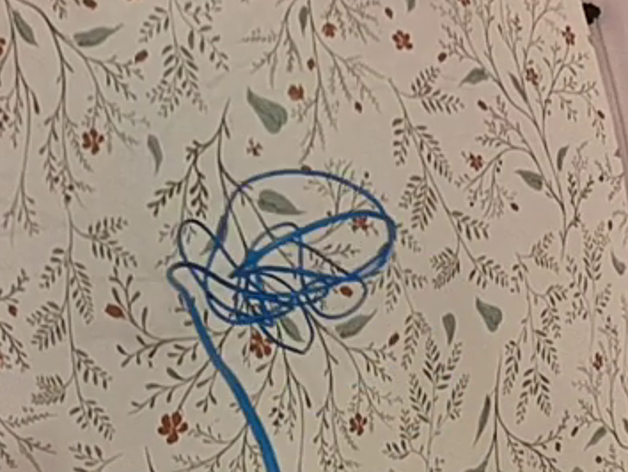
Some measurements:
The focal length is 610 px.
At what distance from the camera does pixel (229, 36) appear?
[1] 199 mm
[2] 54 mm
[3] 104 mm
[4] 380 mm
[4]
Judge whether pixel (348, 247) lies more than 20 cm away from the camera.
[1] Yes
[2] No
[1]
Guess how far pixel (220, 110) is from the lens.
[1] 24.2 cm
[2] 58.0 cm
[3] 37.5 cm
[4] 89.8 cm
[3]
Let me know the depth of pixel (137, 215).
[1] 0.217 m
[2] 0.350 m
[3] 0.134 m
[2]
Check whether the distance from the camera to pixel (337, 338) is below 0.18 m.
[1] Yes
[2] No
[2]
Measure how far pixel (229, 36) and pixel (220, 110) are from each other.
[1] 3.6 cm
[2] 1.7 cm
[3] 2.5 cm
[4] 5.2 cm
[4]
